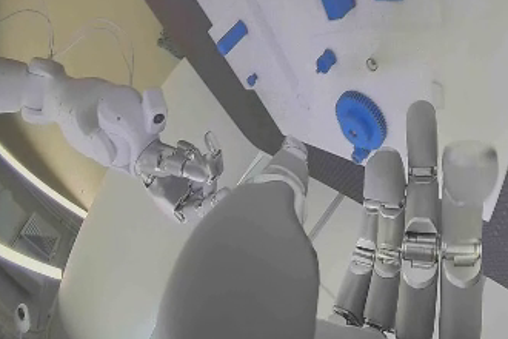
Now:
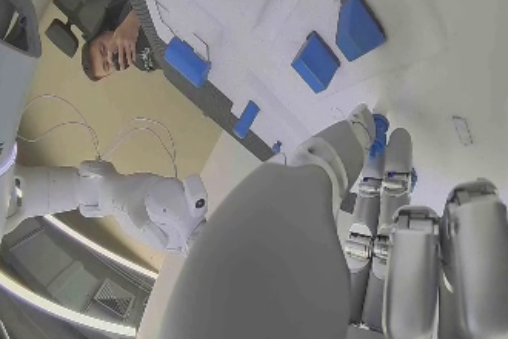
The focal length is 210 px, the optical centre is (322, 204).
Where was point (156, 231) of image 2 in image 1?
[104, 141]
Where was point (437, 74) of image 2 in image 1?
[432, 42]
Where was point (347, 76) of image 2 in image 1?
[357, 19]
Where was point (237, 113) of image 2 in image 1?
[218, 33]
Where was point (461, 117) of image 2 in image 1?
[439, 83]
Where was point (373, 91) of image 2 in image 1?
[373, 42]
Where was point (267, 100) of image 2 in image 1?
[259, 24]
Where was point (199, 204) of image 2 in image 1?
[157, 119]
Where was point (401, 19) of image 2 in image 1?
out of view
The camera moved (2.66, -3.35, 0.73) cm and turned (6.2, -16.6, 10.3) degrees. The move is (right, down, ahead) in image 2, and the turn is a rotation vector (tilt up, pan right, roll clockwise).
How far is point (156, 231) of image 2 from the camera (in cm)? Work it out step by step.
In image 1: (104, 141)
Lens distortion: too large to triangulate
Depth ≈ 30.6 cm
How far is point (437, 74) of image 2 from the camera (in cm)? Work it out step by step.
In image 1: (432, 42)
Lens distortion: too large to triangulate
Depth ≈ 8.5 cm
